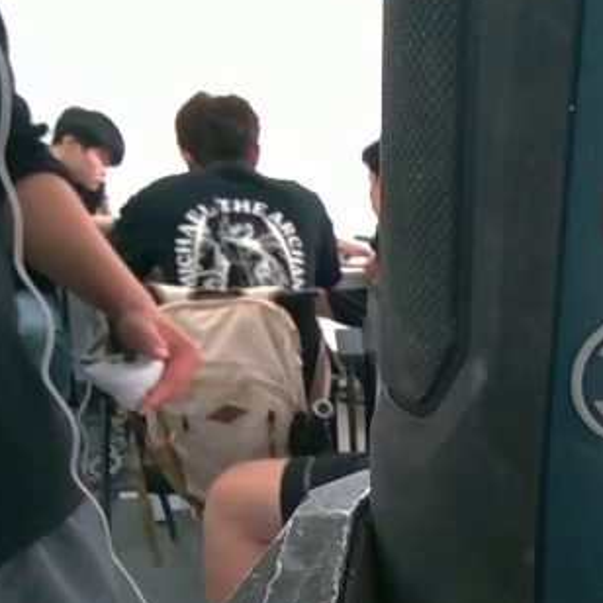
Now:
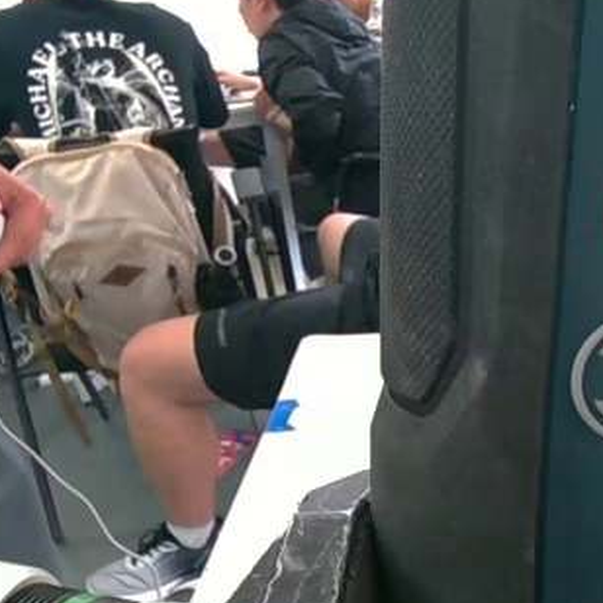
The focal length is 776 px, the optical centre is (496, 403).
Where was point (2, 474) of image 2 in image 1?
[99, 596]
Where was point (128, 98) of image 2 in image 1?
[259, 258]
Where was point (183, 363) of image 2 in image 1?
[266, 502]
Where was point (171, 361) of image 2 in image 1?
[256, 498]
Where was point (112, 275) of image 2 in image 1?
[218, 412]
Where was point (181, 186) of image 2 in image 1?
[294, 342]
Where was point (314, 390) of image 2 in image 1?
hidden
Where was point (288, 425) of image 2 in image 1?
hidden
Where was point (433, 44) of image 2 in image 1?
on the gripper
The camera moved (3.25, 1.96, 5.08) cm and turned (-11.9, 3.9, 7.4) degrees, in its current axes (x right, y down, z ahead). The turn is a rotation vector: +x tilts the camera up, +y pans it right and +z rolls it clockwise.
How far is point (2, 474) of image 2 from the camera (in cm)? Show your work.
Same point in image 1: (99, 596)
Lens distortion: too large to triangulate
Estimated depth ≈ 76.2 cm
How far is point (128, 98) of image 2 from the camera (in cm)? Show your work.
Same point in image 1: (259, 258)
Lens distortion: too large to triangulate
Estimated depth ≈ 146.8 cm
